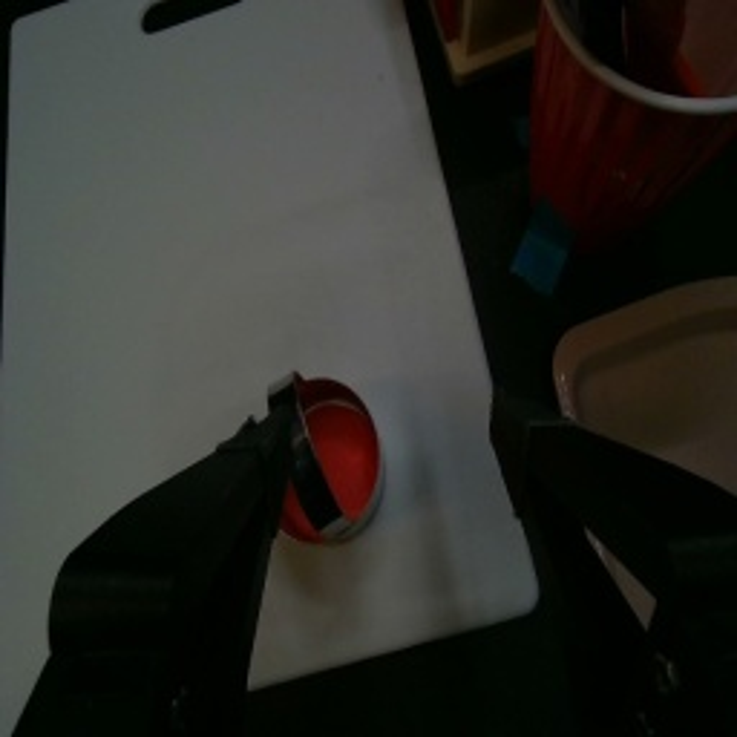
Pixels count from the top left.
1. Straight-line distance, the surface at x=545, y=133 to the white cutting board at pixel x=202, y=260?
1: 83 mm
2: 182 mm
2
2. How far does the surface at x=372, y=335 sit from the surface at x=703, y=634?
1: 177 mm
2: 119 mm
1
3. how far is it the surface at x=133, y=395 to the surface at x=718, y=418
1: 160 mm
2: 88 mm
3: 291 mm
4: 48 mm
3
